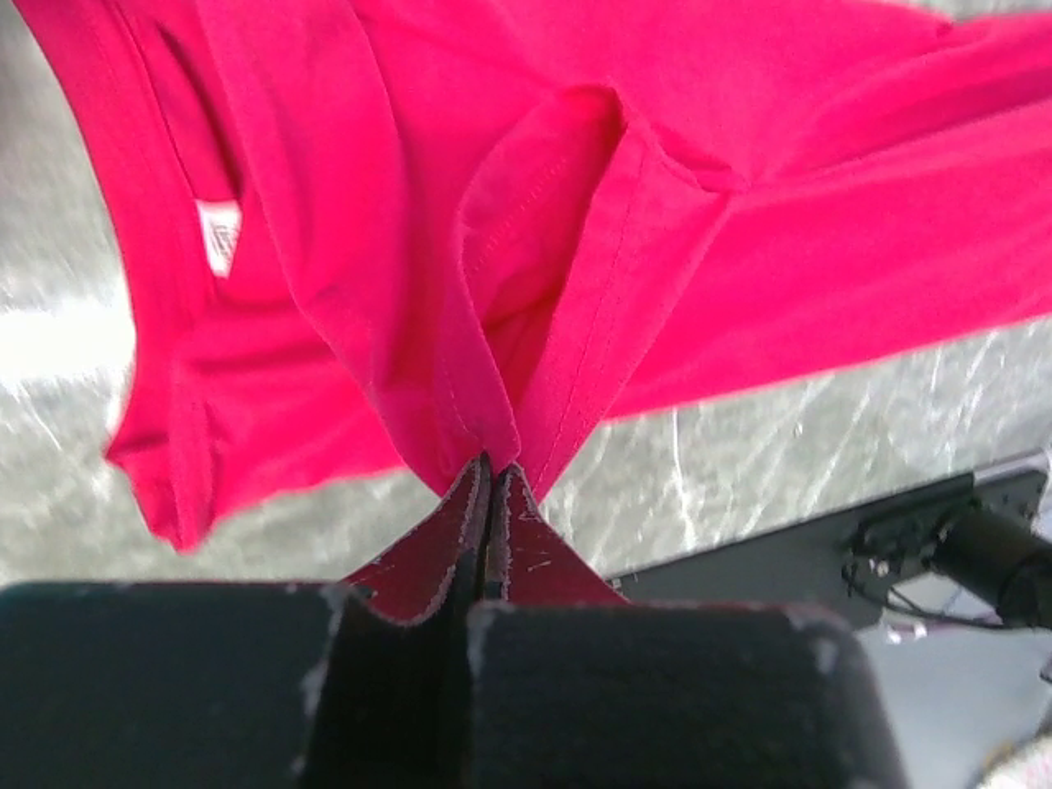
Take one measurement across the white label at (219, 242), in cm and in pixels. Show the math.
Actual size ≈ 2.7 cm
Opposite edges: (219, 203), (219, 276)
Apparent size = 276 − 203 = 73 px
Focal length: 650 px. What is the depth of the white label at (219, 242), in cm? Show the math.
Distance = focal length × actual size / apparent size = 650 × 2.7 / 73 = 24.0 cm
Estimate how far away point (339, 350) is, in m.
0.245
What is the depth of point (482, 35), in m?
0.239
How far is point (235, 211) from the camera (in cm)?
23.4
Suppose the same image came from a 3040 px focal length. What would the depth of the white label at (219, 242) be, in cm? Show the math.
Distance = focal length × actual size / apparent size = 3040 × 2.7 / 73 = 112.4 cm
